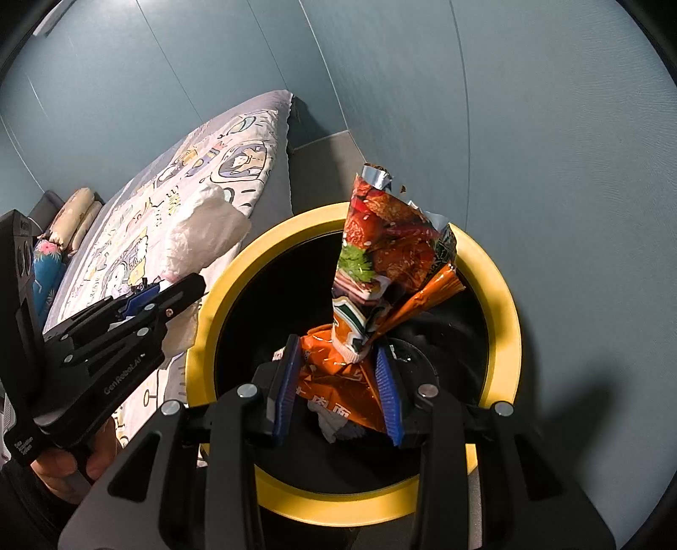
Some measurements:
Is the distance from the camera to pixel (267,263) greater than the distance to pixel (467,243)? Return JSON. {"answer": true}
What's the depth of pixel (420,380) in this frame? Give it in inches. Return JSON. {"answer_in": 3}
Can you tell how far pixel (273,401) is from the camera? Give it in inches. Return JSON. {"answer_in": 3}
How far does the camera sit from pixel (318,203)? Give it in inches. Return JSON. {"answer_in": 47}
